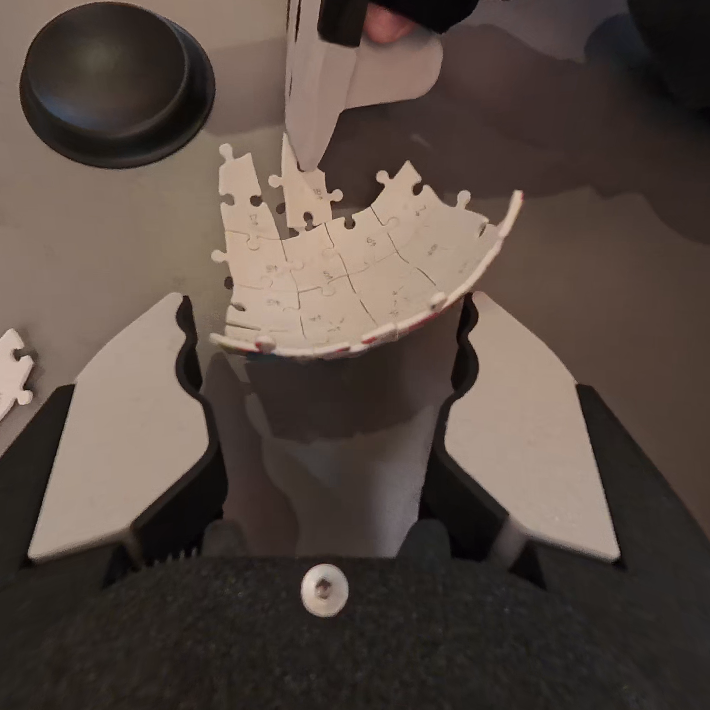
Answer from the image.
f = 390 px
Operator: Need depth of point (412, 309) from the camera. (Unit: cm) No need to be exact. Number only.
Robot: 13
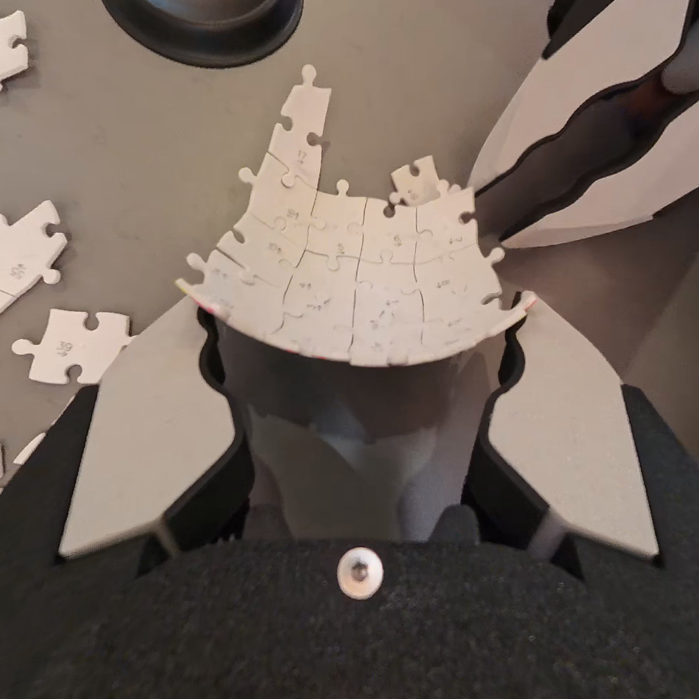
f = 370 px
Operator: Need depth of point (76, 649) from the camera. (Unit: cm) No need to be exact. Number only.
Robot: 5
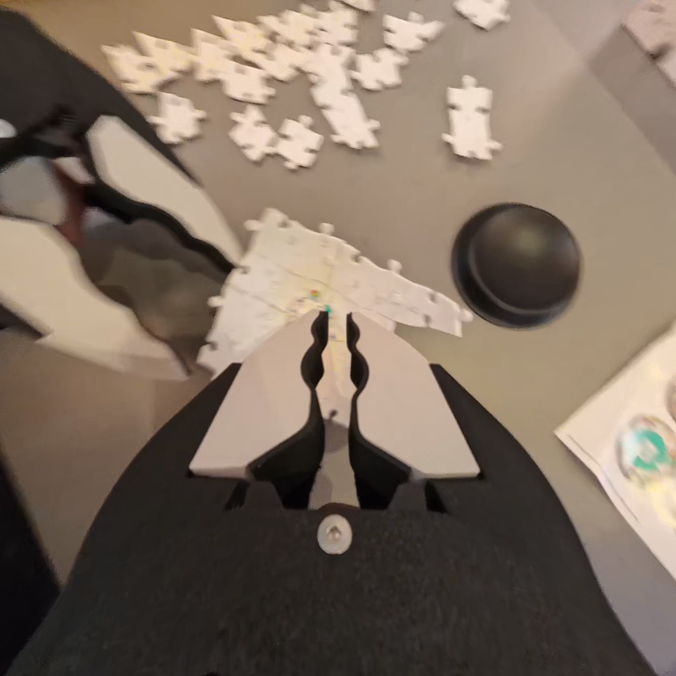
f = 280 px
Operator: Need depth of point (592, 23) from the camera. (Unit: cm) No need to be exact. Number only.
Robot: 22
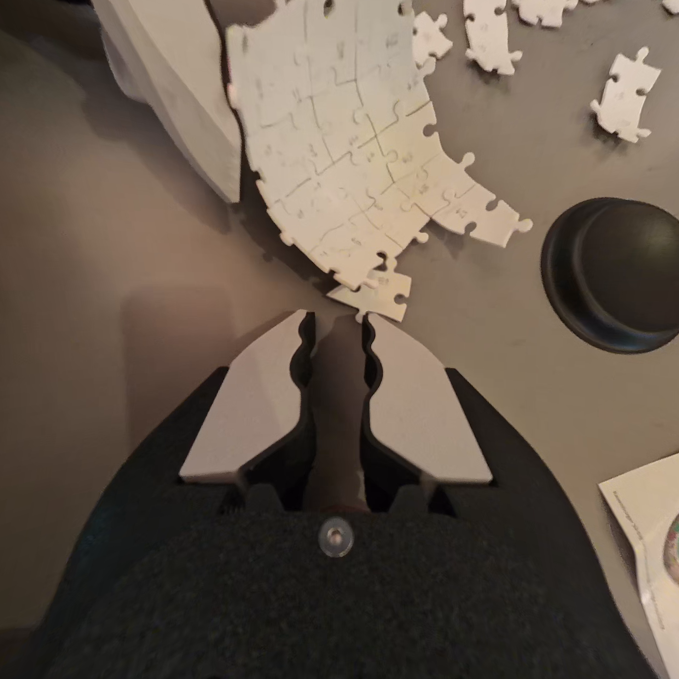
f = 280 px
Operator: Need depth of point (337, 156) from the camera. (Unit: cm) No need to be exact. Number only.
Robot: 14
